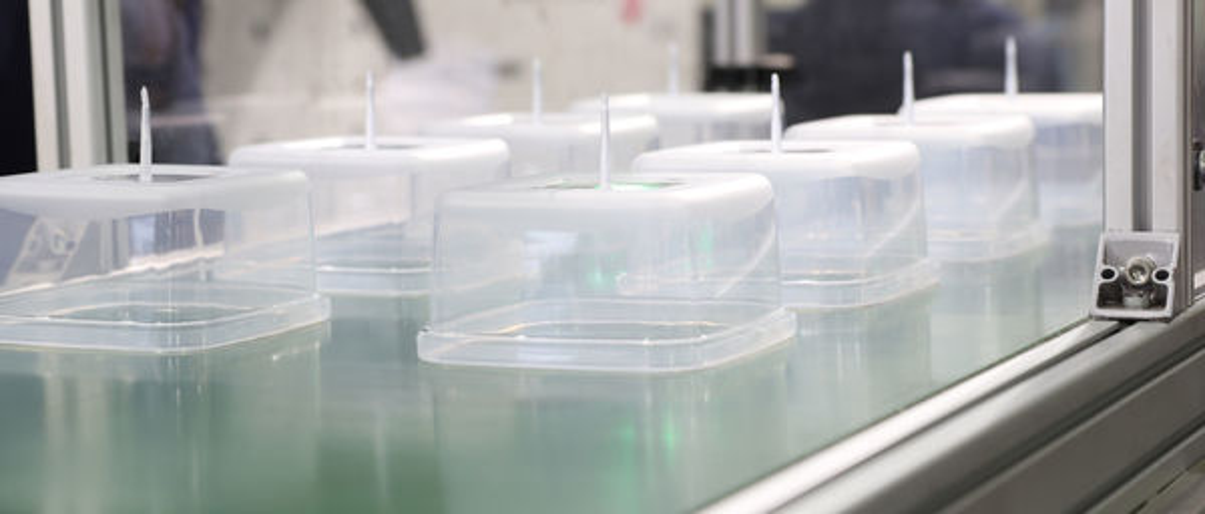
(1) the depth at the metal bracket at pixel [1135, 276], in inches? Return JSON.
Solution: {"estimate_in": 51.4}
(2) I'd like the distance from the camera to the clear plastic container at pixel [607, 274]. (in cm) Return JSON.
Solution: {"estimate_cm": 114.1}
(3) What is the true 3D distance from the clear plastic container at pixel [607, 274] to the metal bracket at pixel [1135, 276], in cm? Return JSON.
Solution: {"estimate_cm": 28.9}
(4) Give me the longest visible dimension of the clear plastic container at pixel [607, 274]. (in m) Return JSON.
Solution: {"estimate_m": 0.134}
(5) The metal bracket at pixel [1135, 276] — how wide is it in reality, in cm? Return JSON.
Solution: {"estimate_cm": 4.4}
